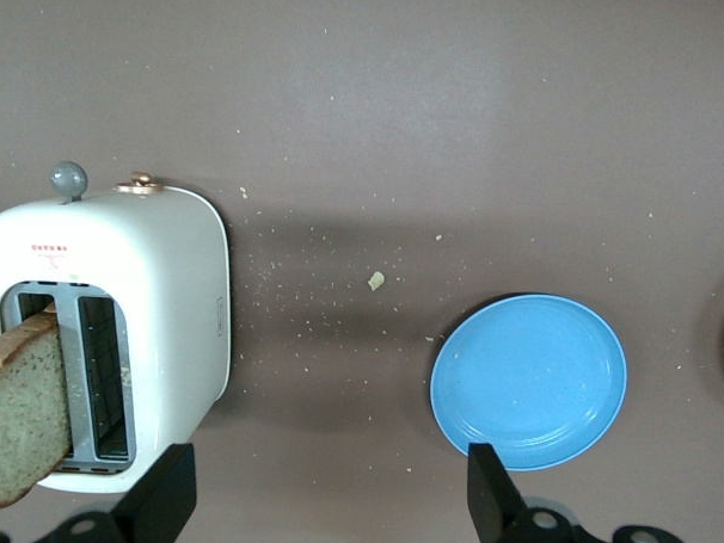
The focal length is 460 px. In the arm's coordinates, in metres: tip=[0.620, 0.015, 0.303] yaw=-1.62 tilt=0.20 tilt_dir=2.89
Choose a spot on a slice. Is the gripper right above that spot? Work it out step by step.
Slice: pixel (22, 413)
Spot straight below the gripper: (363, 255)
Gap right in the image ~ -0.213 m
Gap up in the image ~ -0.056 m
Image right, in the arm's axes = (cos(yaw), sin(yaw)) = (cos(-1.62), sin(-1.62)) = (-0.049, -0.999)
Image up, in the arm's axes = (-sin(yaw), cos(yaw)) = (0.999, -0.049)
Move = gap right * image right + gap up * image up = -0.213 * (-0.049, -0.999) + (-0.056) * (0.999, -0.049) = (-0.046, 0.216) m
Goal = tip + move = (0.620, 0.015) + (-0.046, 0.216) = (0.574, 0.231) m
Length of the move = sqrt((-0.046)**2 + 0.216**2) = 0.221 m
Lined up (within 0.02 m)? 0.221 >= 0.02, so no
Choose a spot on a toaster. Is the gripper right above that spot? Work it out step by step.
Toaster: pixel (128, 260)
Spot straight below the gripper: (363, 255)
Gap right in the image ~ -0.150 m
Gap up in the image ~ 0.035 m
Image right, in the arm's axes = (cos(yaw), sin(yaw)) = (cos(-1.62), sin(-1.62)) = (-0.049, -0.999)
Image up, in the arm's axes = (-sin(yaw), cos(yaw)) = (0.999, -0.049)
Move = gap right * image right + gap up * image up = -0.150 * (-0.049, -0.999) + 0.035 * (0.999, -0.049) = (0.042, 0.148) m
Goal = tip + move = (0.620, 0.015) + (0.042, 0.148) = (0.662, 0.163) m
Length of the move = sqrt(0.042**2 + 0.148**2) = 0.154 m
Lined up (within 0.02 m)? 0.154 >= 0.02, so no
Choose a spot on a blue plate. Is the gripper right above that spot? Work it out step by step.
Blue plate: pixel (529, 380)
Spot straight below the gripper: (363, 255)
Gap right in the image ~ 0.173 m
Gap up in the image ~ -0.135 m
Image right, in the arm's axes = (cos(yaw), sin(yaw)) = (cos(-1.62), sin(-1.62)) = (-0.049, -0.999)
Image up, in the arm's axes = (-sin(yaw), cos(yaw)) = (0.999, -0.049)
Move = gap right * image right + gap up * image up = 0.173 * (-0.049, -0.999) + (-0.135) * (0.999, -0.049) = (-0.143, -0.166) m
Goal = tip + move = (0.620, 0.015) + (-0.143, -0.166) = (0.477, -0.151) m
Length of the move = sqrt((-0.143)**2 + (-0.166)**2) = 0.219 m
Lined up (within 0.02 m)? 0.219 >= 0.02, so no
